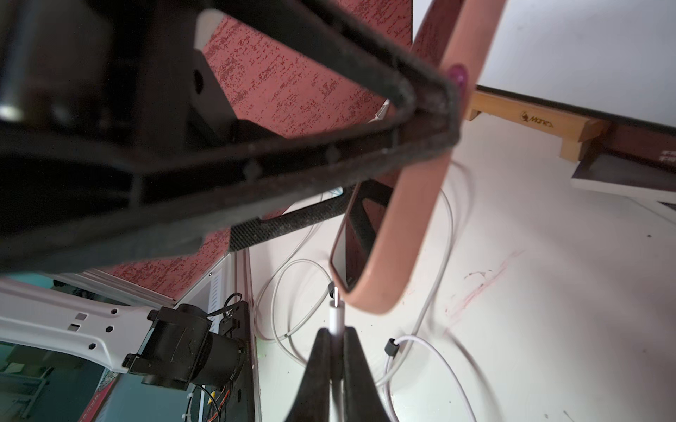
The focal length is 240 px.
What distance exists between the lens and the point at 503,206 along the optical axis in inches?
10.67

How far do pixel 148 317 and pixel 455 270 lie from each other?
37.0 cm

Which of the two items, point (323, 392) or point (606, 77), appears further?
point (606, 77)

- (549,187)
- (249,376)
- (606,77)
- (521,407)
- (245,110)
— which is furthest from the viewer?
(245,110)

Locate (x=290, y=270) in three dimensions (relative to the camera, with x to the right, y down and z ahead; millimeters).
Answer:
(-80, 111, 439)

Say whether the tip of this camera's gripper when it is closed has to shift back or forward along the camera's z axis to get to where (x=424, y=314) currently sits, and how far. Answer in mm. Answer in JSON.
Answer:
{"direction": "forward", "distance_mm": 163}

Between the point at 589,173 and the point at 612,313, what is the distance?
0.111 metres

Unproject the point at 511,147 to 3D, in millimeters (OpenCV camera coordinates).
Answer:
(230, -71, 306)

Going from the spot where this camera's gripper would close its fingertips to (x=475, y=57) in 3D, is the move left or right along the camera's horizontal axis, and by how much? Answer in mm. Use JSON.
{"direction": "right", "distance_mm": 35}

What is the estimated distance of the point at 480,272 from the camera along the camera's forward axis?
248 mm

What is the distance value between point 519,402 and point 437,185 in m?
0.228

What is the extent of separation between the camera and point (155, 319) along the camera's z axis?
0.967 feet

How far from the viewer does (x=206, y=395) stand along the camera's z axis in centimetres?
36.6

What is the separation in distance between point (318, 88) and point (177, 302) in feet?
2.123

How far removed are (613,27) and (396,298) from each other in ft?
0.968

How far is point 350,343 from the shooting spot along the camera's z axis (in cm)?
8.3

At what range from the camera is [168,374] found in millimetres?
279

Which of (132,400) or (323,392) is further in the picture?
(132,400)

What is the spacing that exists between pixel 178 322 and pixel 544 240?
426 millimetres

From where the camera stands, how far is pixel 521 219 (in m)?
0.252

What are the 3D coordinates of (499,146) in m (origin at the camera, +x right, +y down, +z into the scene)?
(0.223, -0.075, 0.318)

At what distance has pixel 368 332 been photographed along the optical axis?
28.7 centimetres

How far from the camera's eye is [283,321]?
1.248ft

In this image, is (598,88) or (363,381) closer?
(363,381)

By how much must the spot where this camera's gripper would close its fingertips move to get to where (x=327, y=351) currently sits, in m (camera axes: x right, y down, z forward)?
(-0.003, -0.005, -0.015)

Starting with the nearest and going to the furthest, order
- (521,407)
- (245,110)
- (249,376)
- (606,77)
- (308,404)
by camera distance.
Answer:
1. (308,404)
2. (521,407)
3. (606,77)
4. (249,376)
5. (245,110)

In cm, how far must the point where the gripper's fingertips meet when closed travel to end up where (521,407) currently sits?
19.3
